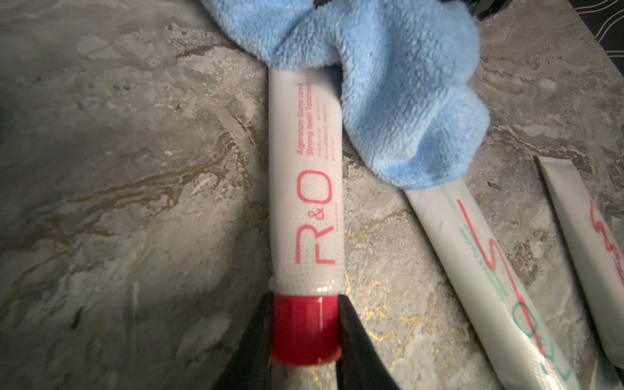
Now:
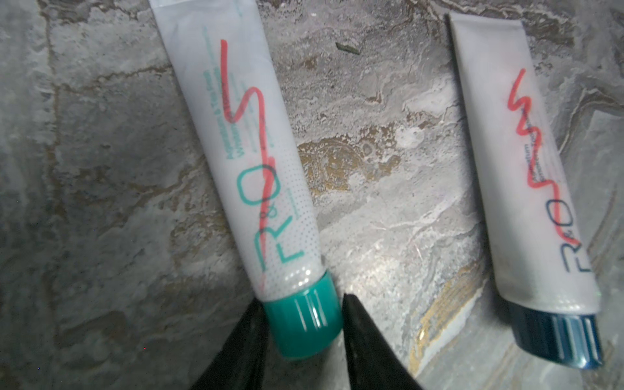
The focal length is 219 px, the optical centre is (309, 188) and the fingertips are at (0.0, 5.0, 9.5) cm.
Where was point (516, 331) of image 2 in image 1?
out of view
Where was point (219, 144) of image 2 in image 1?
[492, 290]
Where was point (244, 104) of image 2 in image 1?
[493, 254]
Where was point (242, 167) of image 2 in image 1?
[511, 306]
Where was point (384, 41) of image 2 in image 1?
[510, 177]
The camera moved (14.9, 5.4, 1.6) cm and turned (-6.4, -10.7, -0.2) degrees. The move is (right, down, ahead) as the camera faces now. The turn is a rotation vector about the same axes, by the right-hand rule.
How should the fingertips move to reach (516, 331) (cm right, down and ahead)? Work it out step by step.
Match in image 1: out of view, so can't triangulate
Estimated depth ≈ 9.9 cm
Right of the camera ≈ 9.4 cm
Down from the camera ≈ 6.1 cm
Offset = (right, down, depth) − fingertips = (9.4, 6.1, 9.9) − (0.0, 5.0, 9.5) = (9.4, 1.1, 0.4) cm
Would the fingertips close on that exact spot? no
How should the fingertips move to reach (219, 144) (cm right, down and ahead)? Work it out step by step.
Match in image 1: (492, 290)
Lens distortion: small
Without the rotation = (492, 290) rotated by (6.4, 10.7, 0.2) degrees = (562, 279)
Shift in x = 562 − 219 = 343 px
Pixels from centre = 562 − 309 = 253 px
Depth = (focal length × move right − pixels from centre × move ahead) / shift = (219 × 14.9 − 253 × 1.6) / 343 = (3263.1 − 404.8) / 343 = 2858.3 / 343 = 8.3 cm
Right of the camera = (x − centre x) × depth / focal length = (219 − 309) × 8.3 / 219 = -3.4 cm
Down from the camera = (y − centre y) × depth / focal length = (144 − 188) × 8.3 / 219 = -1.7 cm
Offset = (right, down, depth) − fingertips = (-3.4, -1.7, 8.3) − (0.0, 5.0, 9.5) = (-3.4, -6.7, -1.2) cm
Would the fingertips close on that exact spot? no
